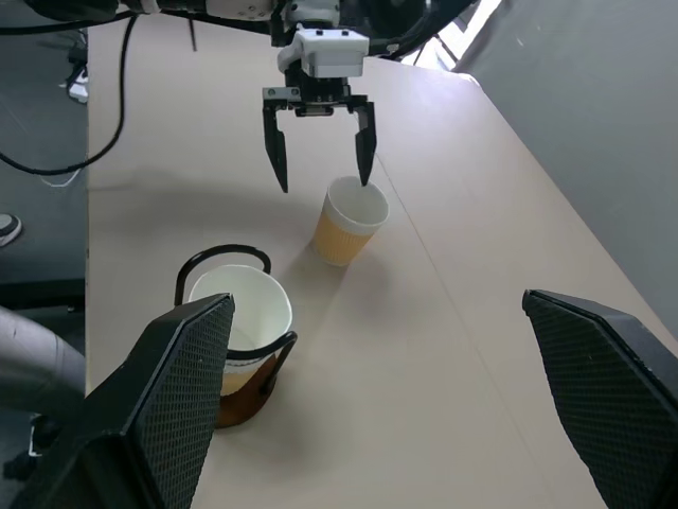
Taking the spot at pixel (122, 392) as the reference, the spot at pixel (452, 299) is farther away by 46.2 cm.
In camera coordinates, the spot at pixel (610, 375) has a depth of 7.2 cm.
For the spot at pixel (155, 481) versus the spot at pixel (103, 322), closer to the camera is the spot at pixel (155, 481).
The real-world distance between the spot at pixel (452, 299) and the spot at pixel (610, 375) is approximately 46.5 cm.
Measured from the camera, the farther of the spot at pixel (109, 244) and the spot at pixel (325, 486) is the spot at pixel (109, 244).
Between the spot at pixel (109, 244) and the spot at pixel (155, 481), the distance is 39.3 cm.
